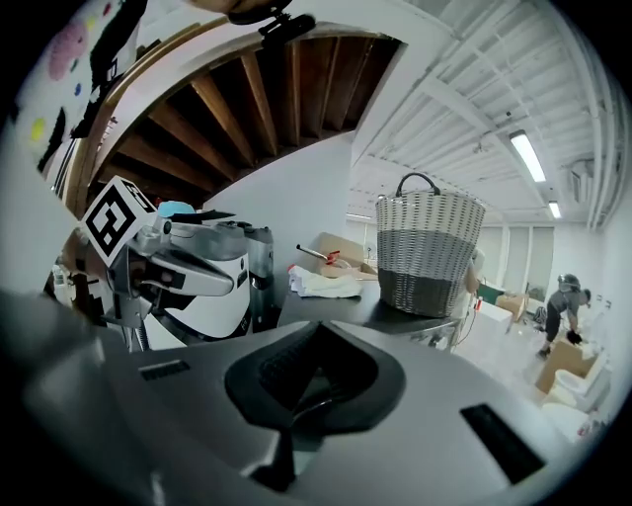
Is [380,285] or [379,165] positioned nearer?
[380,285]

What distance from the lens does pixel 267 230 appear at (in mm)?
1311

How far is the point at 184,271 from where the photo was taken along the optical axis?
0.395 feet

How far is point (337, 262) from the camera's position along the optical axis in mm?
1211

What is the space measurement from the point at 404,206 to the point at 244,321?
33.49 inches

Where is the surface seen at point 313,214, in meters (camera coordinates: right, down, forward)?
(-0.080, -0.399, 1.763)

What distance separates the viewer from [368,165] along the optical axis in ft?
8.422

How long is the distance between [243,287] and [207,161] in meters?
1.157

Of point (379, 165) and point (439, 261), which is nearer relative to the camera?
point (439, 261)

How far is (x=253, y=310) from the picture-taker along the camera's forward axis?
41.93 inches

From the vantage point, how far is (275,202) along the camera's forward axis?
1658 millimetres

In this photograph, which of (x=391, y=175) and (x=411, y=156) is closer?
(x=411, y=156)

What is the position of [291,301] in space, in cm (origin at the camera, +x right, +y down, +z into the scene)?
(-9.5, 18.2, 47.3)

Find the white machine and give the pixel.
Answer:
[228,295]

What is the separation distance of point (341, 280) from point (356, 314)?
7.95 inches

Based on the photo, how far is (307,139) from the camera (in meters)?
1.566

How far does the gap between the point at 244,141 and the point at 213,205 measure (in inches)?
33.83

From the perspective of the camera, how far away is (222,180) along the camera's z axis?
1466mm
